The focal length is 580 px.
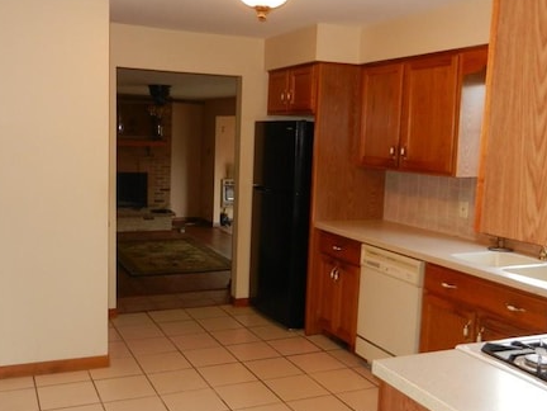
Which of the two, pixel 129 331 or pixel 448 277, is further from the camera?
pixel 129 331

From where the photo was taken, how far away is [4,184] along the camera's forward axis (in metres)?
3.35

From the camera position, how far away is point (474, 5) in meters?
3.42

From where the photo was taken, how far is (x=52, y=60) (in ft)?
11.1

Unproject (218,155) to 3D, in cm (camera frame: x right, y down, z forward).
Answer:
(-95, -86, 991)

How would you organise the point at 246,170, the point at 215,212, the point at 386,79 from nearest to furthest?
the point at 386,79
the point at 246,170
the point at 215,212

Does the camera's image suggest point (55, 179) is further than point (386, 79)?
No

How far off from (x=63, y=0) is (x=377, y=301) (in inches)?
105

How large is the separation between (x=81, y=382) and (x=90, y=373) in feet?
0.47

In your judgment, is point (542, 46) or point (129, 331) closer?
point (542, 46)

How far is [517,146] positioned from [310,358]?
304 centimetres

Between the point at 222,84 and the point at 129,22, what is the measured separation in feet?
11.1

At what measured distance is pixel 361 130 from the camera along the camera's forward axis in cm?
446

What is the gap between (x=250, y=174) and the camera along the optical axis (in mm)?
5092

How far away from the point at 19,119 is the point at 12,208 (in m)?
0.53

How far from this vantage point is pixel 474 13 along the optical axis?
3.43m

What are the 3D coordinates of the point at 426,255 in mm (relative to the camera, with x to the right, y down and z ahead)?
(868, 286, 3334)

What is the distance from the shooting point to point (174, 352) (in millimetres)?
4025

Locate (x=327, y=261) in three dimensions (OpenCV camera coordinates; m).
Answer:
(0.40, 0.43, 4.38)

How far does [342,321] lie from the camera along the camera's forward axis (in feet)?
13.7

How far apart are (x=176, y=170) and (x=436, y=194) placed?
7.10m

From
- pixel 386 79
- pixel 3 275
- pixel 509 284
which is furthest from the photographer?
pixel 386 79

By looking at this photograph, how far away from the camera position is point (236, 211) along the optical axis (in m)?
5.09
